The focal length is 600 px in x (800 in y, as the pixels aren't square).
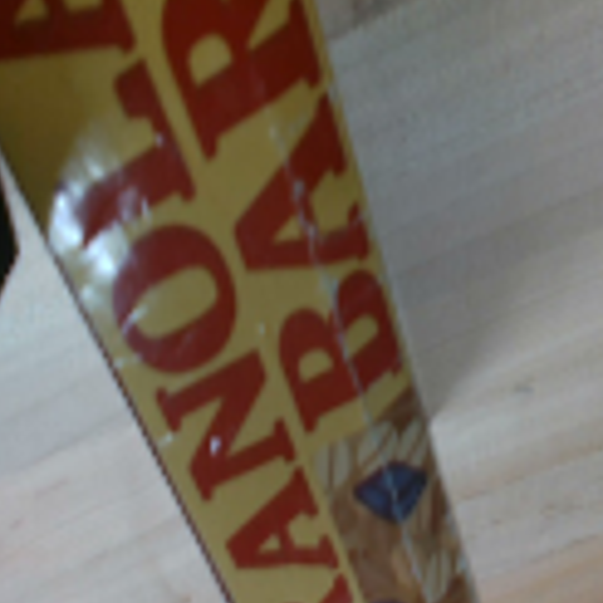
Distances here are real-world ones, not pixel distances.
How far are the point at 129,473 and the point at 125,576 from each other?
39mm

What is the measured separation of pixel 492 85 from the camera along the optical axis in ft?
0.583

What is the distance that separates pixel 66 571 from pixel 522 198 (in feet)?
0.655

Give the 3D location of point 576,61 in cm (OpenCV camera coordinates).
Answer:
(7.9, -5.2, 17.5)

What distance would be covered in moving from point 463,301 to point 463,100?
0.051 m

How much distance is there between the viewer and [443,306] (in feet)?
0.670

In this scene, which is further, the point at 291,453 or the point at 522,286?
the point at 522,286

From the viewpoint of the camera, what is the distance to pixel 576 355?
21.3 centimetres

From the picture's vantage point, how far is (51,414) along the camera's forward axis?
0.714 ft

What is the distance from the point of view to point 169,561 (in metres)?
0.243

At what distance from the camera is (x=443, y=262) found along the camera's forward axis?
0.198 meters

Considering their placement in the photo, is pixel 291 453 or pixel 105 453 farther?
pixel 105 453

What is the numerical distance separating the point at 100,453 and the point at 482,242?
0.146 m

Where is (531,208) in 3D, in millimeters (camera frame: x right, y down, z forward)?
(72, -22, 192)

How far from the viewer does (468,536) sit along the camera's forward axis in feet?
0.797

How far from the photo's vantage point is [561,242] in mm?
196

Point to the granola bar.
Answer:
[257, 335]
